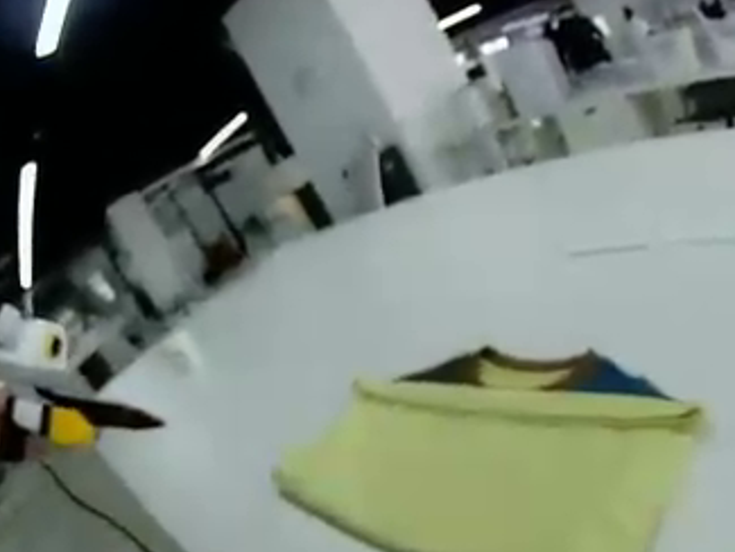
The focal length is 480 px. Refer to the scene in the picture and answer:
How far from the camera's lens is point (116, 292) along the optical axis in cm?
558.2

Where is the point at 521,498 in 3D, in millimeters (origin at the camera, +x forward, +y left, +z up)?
(287, -103, -148)

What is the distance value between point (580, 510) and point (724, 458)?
0.344ft

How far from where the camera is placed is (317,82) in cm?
325.7

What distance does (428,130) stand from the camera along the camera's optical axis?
316.4cm

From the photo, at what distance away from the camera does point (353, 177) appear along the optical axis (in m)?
2.015

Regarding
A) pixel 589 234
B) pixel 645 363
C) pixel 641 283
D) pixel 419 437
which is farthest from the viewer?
pixel 589 234

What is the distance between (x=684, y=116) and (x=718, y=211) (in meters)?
2.966

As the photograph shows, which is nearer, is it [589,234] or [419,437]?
[419,437]

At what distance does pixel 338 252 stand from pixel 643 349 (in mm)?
1082

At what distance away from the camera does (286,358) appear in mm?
813

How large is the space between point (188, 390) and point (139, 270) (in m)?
5.496

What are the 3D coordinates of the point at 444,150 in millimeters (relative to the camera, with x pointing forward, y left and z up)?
(3205, -501, 874)

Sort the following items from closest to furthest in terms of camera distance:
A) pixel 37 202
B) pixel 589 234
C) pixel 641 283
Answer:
pixel 641 283
pixel 589 234
pixel 37 202

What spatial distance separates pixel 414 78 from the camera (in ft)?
10.382

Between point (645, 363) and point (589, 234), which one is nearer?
point (645, 363)

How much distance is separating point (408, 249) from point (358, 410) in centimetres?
57.5

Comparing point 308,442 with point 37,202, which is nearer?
point 308,442

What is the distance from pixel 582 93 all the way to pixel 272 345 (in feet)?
7.400

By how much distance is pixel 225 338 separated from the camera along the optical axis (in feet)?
3.956

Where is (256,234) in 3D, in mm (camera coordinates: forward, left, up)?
(6362, 1483, 594)

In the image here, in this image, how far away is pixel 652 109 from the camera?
7.795 feet

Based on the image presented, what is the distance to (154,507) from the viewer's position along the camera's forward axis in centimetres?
56.6
